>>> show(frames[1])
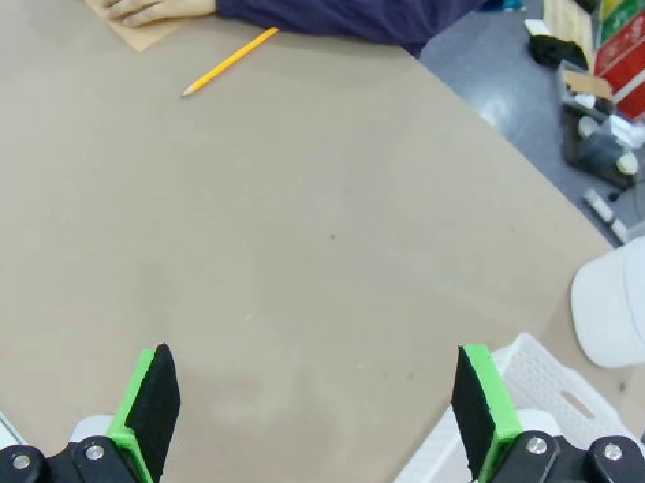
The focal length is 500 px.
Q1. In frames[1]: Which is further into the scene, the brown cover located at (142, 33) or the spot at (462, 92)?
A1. It would be the spot at (462, 92).

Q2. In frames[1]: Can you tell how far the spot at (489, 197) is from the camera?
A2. 53.7cm or so.

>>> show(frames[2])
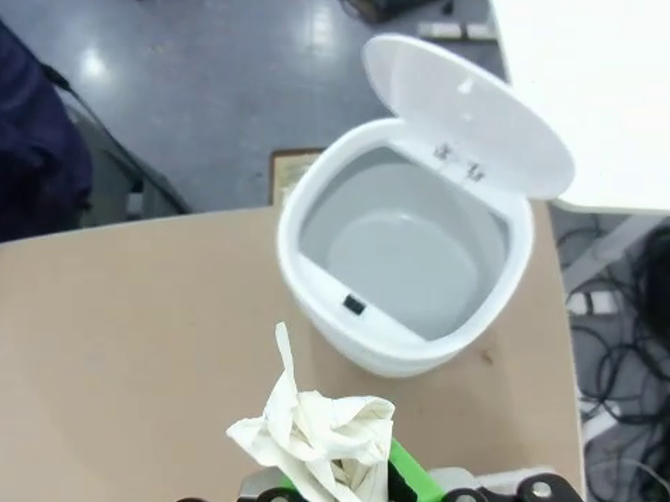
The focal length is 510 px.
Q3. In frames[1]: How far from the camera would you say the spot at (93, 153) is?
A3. The depth is 45.3cm.

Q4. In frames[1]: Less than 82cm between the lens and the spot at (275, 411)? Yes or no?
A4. Yes

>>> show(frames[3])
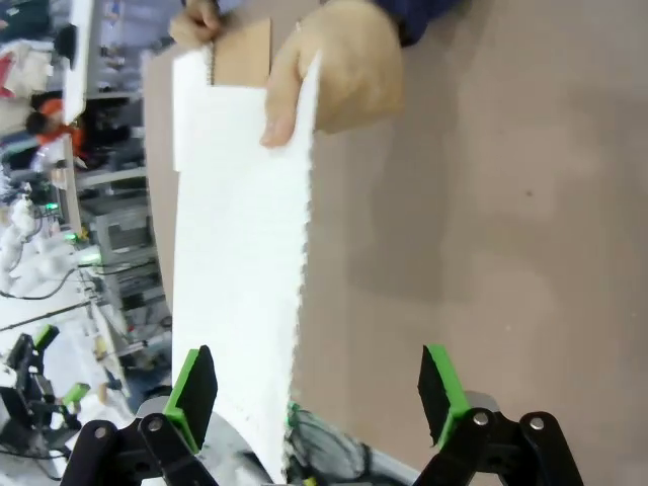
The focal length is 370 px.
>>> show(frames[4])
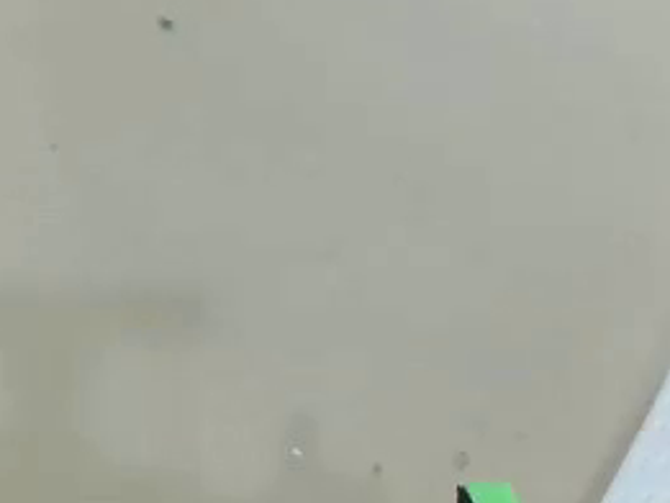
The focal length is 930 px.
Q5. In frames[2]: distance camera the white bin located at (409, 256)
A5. Somewhere near 41.1cm.

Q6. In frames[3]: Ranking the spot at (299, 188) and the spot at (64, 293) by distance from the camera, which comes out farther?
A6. That would be the spot at (64, 293).

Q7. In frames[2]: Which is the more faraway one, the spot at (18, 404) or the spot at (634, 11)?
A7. It would be the spot at (634, 11).

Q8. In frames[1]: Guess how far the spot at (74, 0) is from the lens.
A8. Around 50.3cm.

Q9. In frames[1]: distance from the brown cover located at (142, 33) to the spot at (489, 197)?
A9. Best guess: 43.7cm.

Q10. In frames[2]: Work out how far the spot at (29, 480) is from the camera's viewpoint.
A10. Depth: 36.8cm.

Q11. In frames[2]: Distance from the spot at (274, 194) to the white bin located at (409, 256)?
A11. Around 83.5cm, point to point.

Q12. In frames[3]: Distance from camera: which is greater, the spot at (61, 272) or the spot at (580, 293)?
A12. Probably the spot at (61, 272).

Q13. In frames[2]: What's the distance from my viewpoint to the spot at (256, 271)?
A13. Its depth is about 41.3cm.

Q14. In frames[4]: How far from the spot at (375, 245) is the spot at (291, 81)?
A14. Somewhere around 5.3cm.

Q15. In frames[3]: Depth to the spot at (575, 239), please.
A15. I'd estimate 22.7cm.

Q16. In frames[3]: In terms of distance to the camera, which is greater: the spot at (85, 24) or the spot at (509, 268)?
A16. It's the spot at (85, 24).

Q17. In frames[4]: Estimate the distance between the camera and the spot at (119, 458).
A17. Approximately 23.9cm.

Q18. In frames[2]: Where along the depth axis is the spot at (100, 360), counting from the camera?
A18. I'd estimate 39.8cm.

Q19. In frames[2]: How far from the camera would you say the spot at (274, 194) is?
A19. I'd say 120.9cm.

